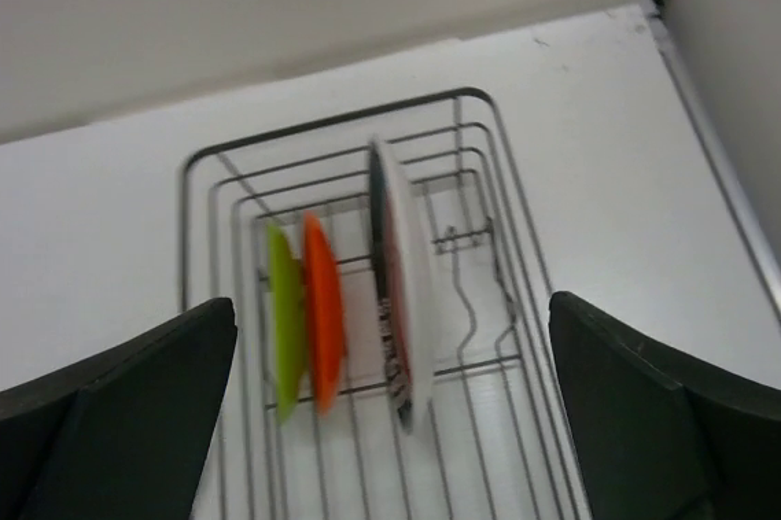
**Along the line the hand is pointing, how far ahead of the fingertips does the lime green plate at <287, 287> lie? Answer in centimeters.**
11.9 centimeters from the fingertips.

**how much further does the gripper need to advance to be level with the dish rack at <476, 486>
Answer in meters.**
The dish rack at <476, 486>: 0.035 meters.

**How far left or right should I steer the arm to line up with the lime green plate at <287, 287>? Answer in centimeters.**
7.4 centimeters to the left.

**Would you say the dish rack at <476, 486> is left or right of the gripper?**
right

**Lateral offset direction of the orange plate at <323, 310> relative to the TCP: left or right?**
left

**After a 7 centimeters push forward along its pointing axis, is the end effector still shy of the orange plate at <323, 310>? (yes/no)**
yes

